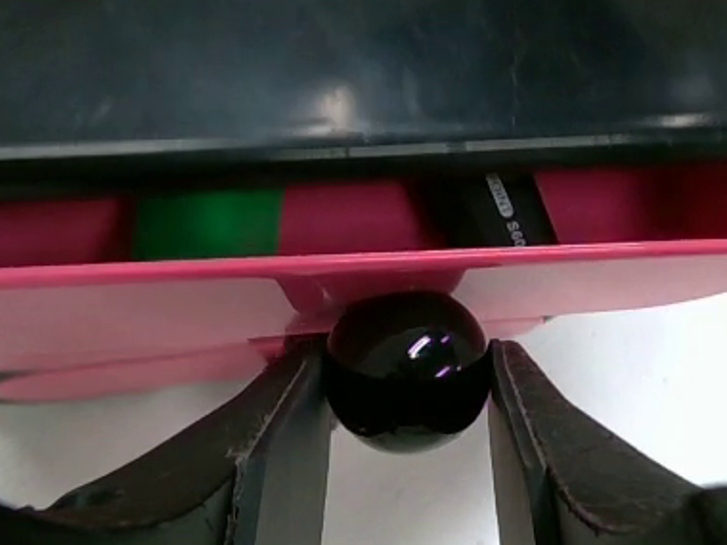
**Question:** Work out how far pixel 559,450 is from the camera's viewpoint. (in metres) Use a full sentence.
**Answer:** From the viewpoint of this photo, pixel 559,450 is 0.086 m away.

**Question:** i need the depth for the pink drawer at 305,305
(in metres) Use a full sentence.
**Answer:** The pink drawer at 305,305 sits 0.140 m from the camera.

**Question:** How far away from the viewer does pixel 25,350 sit in metres? Use a full sentence.
**Answer:** From where the picture was taken, pixel 25,350 is about 0.155 m away.

